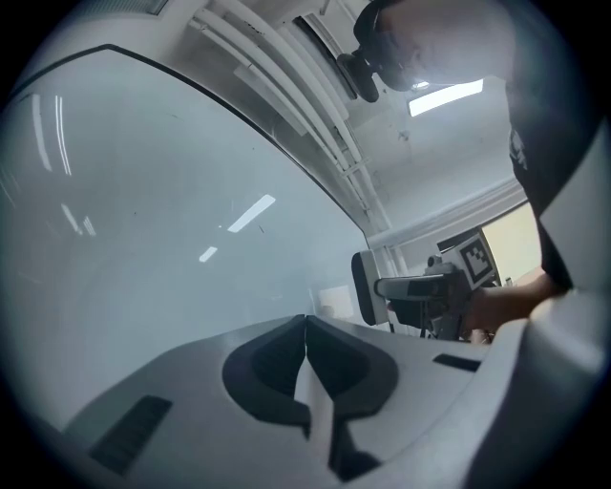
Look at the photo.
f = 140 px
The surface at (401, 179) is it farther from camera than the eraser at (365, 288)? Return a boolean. True
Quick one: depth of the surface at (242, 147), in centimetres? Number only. 21.1
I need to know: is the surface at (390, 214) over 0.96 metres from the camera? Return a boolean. True
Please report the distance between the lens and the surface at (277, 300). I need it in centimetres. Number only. 16.0
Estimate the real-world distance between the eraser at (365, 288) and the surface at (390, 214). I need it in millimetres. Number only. 2438
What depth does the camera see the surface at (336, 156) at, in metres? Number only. 1.474
